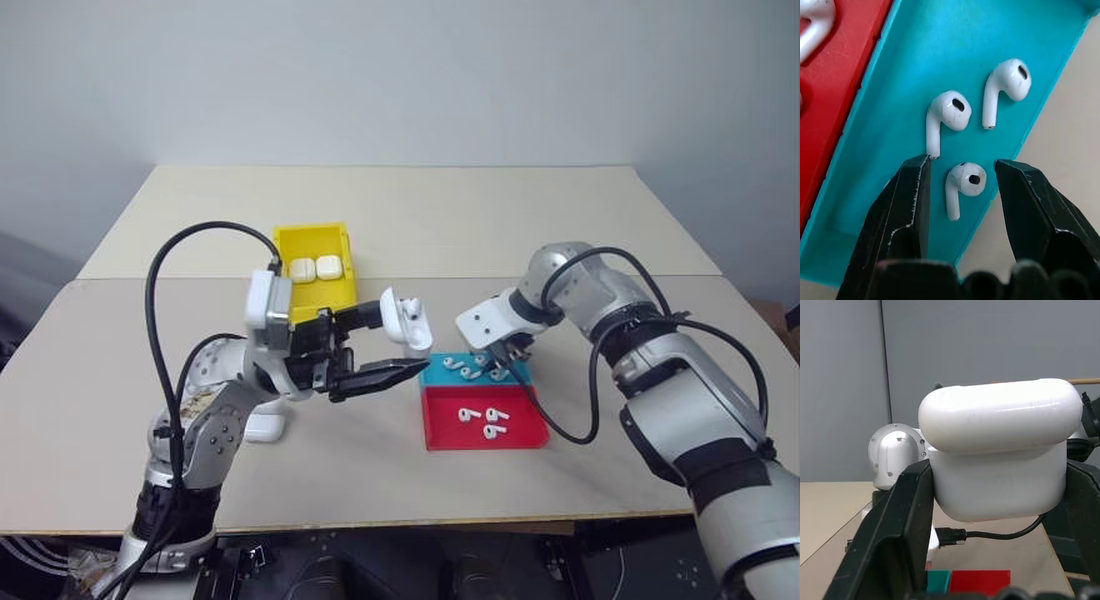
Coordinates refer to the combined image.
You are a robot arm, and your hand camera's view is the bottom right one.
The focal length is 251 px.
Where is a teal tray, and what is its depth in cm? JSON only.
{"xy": [938, 579], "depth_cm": 29.5}
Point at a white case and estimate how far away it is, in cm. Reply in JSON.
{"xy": [999, 449], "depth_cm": 8.1}
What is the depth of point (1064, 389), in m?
0.08
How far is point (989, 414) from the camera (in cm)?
7.4
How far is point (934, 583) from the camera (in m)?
0.29
